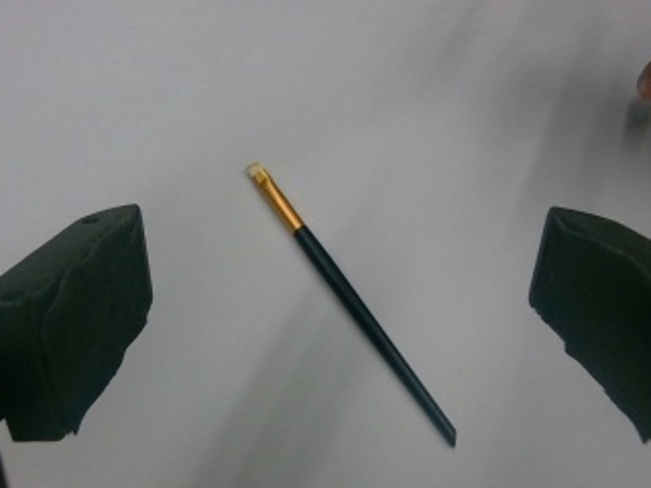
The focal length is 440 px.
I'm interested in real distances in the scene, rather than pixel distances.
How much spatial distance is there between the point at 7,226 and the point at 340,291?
0.478 feet

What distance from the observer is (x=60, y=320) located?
64 mm

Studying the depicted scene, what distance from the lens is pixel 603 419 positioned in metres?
0.191

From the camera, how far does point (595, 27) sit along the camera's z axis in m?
0.314

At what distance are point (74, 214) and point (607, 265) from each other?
0.646 ft

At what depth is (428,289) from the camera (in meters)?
0.204

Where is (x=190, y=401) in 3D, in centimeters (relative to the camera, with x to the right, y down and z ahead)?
(-5.2, 6.0, 16.7)

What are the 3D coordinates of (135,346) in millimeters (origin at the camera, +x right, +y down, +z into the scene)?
(-75, 41, 171)

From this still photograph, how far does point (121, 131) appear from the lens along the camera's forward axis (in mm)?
213

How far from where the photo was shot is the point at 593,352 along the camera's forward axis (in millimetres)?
80

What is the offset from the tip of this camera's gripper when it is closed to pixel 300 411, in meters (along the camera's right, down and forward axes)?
(-0.016, 0.064, 0.060)

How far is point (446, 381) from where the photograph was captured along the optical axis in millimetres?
187

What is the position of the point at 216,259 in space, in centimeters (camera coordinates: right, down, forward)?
(-4.8, 0.7, 19.3)

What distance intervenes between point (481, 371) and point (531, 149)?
5.29 inches

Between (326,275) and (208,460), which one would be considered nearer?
(208,460)

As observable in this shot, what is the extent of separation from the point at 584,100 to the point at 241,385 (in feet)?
0.870

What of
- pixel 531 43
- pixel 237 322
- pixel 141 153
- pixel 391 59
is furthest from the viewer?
pixel 531 43

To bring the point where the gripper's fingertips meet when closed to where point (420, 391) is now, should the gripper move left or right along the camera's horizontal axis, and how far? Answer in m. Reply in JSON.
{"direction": "right", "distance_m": 0.032}

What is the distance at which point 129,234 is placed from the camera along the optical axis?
0.273ft

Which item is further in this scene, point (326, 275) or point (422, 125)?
point (422, 125)

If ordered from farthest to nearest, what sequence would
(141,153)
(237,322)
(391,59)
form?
(391,59)
(141,153)
(237,322)

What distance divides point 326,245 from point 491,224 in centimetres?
8.6

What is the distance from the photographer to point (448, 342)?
0.639 feet

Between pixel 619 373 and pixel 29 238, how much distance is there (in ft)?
0.679

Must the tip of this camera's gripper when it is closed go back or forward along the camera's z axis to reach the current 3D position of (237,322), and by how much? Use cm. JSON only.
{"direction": "forward", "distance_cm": 7.1}

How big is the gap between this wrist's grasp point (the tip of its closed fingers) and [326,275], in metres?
0.084
